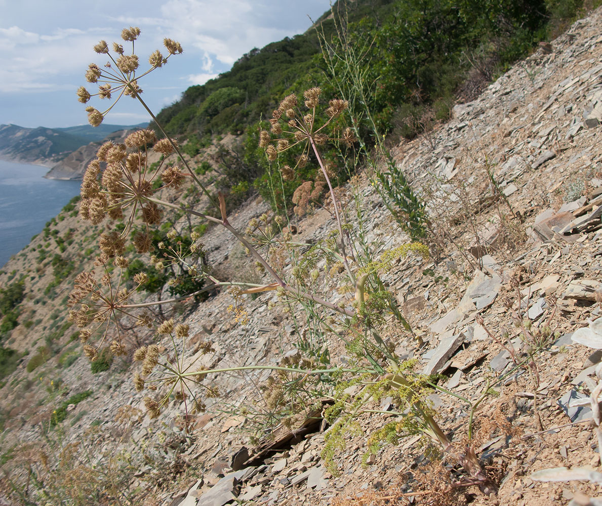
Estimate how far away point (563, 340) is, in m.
1.887
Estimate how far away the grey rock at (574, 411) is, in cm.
151.7
